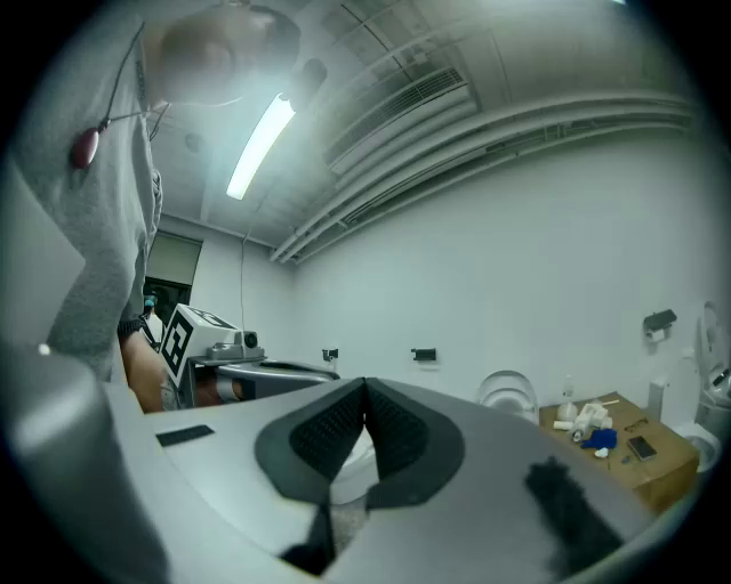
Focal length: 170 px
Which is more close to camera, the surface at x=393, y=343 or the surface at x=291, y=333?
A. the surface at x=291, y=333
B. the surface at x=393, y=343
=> B
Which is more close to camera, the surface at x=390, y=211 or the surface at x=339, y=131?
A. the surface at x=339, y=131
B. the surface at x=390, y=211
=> A
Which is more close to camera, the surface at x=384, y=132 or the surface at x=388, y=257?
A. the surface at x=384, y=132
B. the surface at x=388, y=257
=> A
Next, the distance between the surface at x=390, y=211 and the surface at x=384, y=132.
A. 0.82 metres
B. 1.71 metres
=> A
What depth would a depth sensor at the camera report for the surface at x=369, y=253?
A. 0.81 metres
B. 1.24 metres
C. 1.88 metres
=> C
